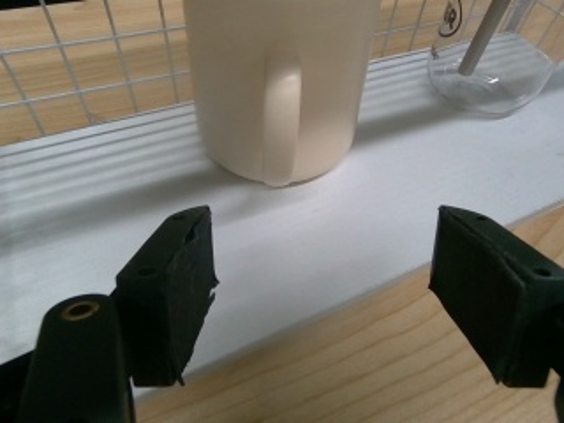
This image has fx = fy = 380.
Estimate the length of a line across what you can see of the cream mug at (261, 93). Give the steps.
Real size ≈ 7.5 cm
Endpoints: (194, 93), (362, 93)
Size in pixels = 362 - 194 = 168 px
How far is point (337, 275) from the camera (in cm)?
16.5
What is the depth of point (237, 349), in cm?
14.4
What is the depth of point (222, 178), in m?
0.19
